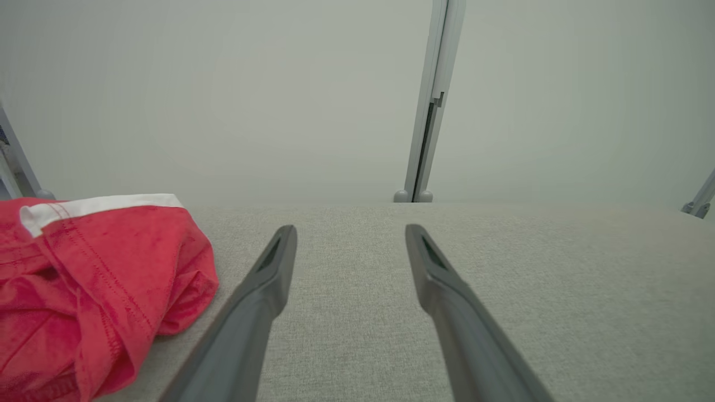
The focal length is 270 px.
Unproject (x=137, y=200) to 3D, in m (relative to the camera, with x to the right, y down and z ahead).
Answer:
(-0.177, -0.010, 0.216)

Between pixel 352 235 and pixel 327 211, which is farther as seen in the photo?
pixel 327 211

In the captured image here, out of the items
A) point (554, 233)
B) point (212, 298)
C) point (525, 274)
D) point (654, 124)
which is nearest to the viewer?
point (212, 298)

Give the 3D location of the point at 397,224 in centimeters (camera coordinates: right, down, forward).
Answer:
(5.7, 1.5, 38.0)

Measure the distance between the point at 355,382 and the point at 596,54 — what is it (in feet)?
2.919

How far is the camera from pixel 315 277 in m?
0.277

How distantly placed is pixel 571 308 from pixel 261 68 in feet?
2.236

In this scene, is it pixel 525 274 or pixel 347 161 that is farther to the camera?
pixel 347 161

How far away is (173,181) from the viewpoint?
71.5cm

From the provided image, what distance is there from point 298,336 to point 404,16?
0.649 metres

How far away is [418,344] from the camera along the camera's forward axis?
0.711 ft

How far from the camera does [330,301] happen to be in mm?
250

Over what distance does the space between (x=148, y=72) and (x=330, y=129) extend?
0.415m

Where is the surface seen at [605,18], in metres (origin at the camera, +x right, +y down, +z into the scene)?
(0.576, -0.452, 0.594)

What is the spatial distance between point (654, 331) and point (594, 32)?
0.712 metres

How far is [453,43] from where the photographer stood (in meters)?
0.609

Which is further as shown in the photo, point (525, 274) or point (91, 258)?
point (525, 274)

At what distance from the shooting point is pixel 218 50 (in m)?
0.576

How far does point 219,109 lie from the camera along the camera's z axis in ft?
2.086

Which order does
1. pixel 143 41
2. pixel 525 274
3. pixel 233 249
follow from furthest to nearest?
pixel 143 41, pixel 233 249, pixel 525 274

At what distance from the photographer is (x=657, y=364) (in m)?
0.207

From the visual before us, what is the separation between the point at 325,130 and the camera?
686 mm

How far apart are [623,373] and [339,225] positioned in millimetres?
308
